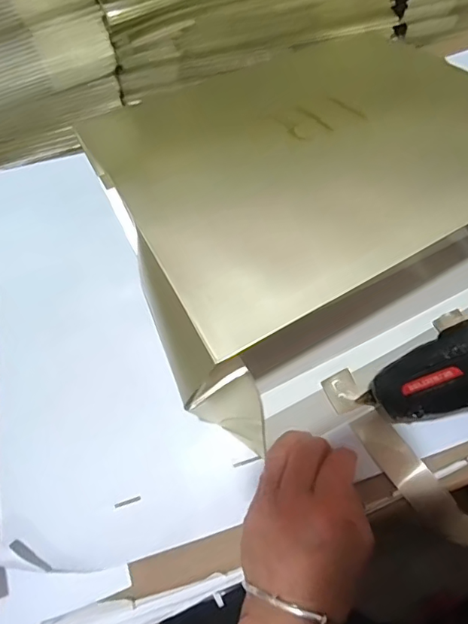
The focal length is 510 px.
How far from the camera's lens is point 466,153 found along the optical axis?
353mm

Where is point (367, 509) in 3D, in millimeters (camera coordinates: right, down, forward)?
(94, 138, 347)

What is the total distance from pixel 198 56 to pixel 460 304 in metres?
0.363

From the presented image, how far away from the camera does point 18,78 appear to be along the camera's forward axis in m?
0.479

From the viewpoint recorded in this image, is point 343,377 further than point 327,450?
Yes

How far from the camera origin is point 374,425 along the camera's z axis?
1.232 feet

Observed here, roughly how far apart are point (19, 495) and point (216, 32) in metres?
0.459

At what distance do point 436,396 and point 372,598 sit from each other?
574 millimetres

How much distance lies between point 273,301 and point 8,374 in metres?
0.253

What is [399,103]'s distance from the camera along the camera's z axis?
390mm

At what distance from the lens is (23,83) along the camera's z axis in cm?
48.5

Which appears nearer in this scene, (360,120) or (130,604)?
(130,604)

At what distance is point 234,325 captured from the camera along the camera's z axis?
31.4cm

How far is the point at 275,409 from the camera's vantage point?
0.399m

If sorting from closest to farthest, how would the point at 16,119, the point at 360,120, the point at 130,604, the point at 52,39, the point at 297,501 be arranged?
1. the point at 297,501
2. the point at 130,604
3. the point at 360,120
4. the point at 52,39
5. the point at 16,119

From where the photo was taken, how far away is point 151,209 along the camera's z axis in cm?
40.0

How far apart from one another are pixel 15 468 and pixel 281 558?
224mm

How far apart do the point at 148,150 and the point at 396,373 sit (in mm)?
317

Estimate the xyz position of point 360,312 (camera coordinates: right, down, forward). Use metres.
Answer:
(0.114, 0.001, 0.445)

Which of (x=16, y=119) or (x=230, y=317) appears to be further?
(x=16, y=119)

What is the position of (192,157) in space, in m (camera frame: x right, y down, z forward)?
(-0.035, -0.140, 0.472)

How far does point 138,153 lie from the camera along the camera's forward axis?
0.499 meters

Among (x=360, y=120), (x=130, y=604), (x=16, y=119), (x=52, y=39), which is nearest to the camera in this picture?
(x=130, y=604)
